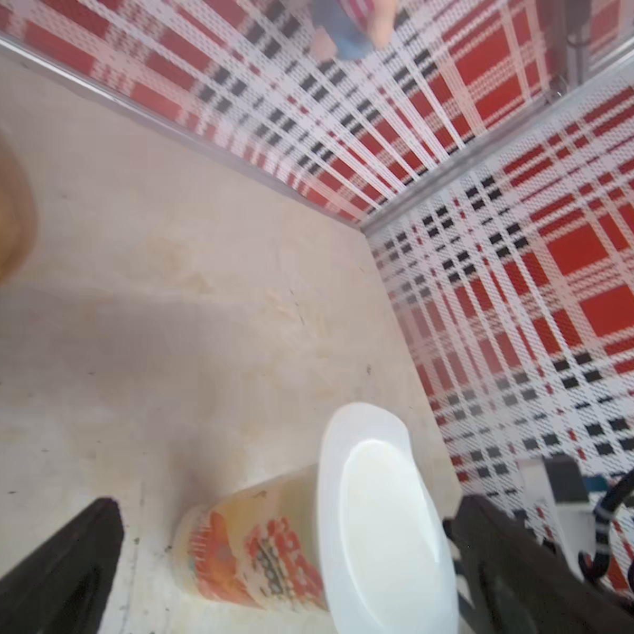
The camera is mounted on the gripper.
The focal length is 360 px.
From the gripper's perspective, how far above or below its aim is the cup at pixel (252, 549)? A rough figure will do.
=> down by 11cm
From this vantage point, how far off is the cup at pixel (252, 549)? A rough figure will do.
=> about 20cm
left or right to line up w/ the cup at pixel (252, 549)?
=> left
